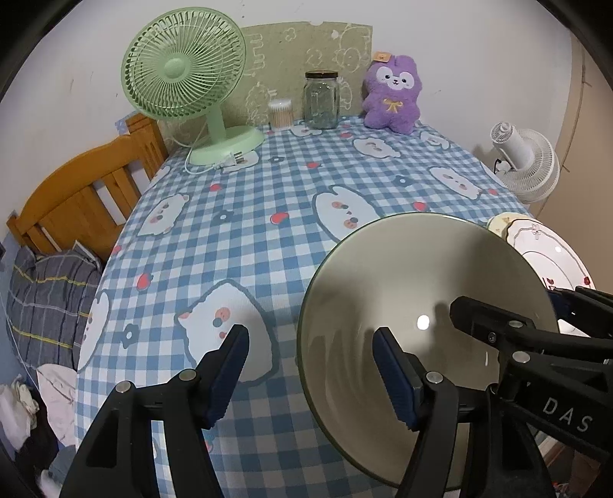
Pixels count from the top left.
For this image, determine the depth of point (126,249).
0.261 m
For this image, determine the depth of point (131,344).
0.178 m
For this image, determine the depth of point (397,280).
0.125 m
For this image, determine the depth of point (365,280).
0.115 m
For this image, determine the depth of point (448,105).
0.501 m
